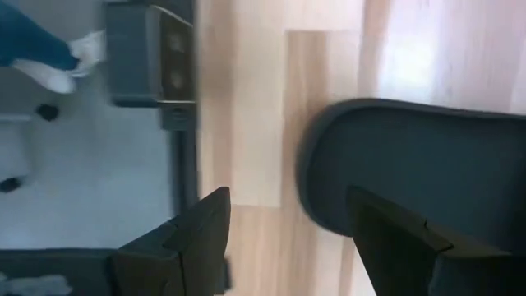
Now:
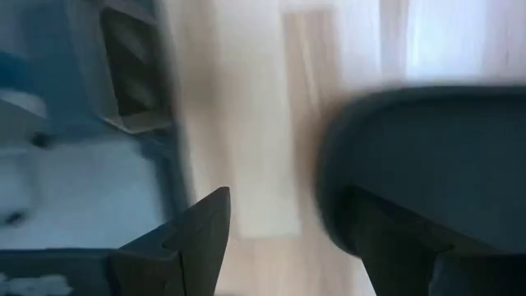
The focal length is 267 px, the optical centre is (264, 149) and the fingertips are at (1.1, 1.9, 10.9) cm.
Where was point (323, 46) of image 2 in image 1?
[315, 61]
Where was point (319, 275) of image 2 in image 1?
[290, 243]
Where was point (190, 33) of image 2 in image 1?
[215, 32]
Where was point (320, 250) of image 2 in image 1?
[295, 222]
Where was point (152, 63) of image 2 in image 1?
[186, 56]
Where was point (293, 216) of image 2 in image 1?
[277, 192]
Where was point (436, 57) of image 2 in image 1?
[400, 80]
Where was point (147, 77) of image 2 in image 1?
[181, 66]
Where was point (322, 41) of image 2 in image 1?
[315, 57]
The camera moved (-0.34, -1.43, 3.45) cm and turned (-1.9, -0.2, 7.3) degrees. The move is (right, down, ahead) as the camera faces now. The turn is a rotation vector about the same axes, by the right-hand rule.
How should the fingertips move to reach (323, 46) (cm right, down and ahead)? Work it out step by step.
Same point in image 1: (315, 61)
Lens distortion: small
Without the rotation = (315, 61) rotated by (1.9, 0.2, -7.3) degrees = (304, 45)
Shift in x = 304 - 323 = -19 px
Pixels from centre = 304 - 264 = 40 px
Depth = (focal length * move right - pixels from centre * move ahead) / shift = (267 * (-0.34) - 40 * 3.45) / (-19) = (-90.78 - 138) / (-19) = -228.78 / (-19) = 12.0 cm
Right of the camera = (x - centre x) * depth / focal length = (323 - 264) * 12.0 / 267 = 2.7 cm
Down from the camera = (y - centre y) * depth / focal length = (46 - 149) * 12.0 / 267 = -4.6 cm
Offset = (right, down, depth) - fingertips = (2.7, -4.6, 12.0) - (1.1, 1.9, 10.9) = (1.6, -6.5, 1.1) cm
Between the fingers? no
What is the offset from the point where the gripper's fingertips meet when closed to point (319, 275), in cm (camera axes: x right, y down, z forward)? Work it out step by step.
Same point in image 1: (290, 243)
Lens distortion: small
Without the rotation = (290, 243) rotated by (1.9, 0.2, -7.3) degrees = (302, 229)
Shift in y = 229 - 275 = -46 px
Pixels from centre = 229 - 149 = 80 px
Depth = (focal length * move down - pixels from centre * move ahead) / shift = (267 * (-1.43) - 80 * 3.45) / (-46) = (-381.81 - 276) / (-46) = -657.81 / (-46) = 14.3 cm
Right of the camera = (x - centre x) * depth / focal length = (319 - 264) * 14.3 / 267 = 2.9 cm
Down from the camera = (y - centre y) * depth / focal length = (275 - 149) * 14.3 / 267 = 6.7 cm
Offset = (right, down, depth) - fingertips = (2.9, 6.7, 14.3) - (1.1, 1.9, 10.9) = (1.8, 4.8, 3.4) cm
Between the fingers? no
